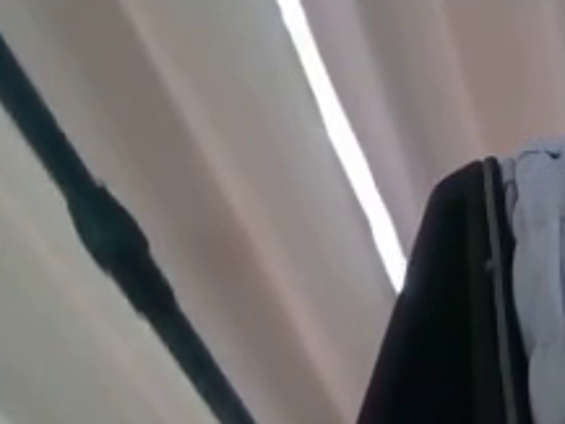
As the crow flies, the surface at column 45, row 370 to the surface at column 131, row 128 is 0.277 metres.
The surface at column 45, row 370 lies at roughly 0.871 metres from the camera.
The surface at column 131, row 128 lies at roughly 0.736 metres from the camera.
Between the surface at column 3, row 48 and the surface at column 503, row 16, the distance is 0.407 metres.
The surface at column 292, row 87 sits 0.694 metres from the camera.
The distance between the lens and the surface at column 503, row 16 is 0.696 metres.
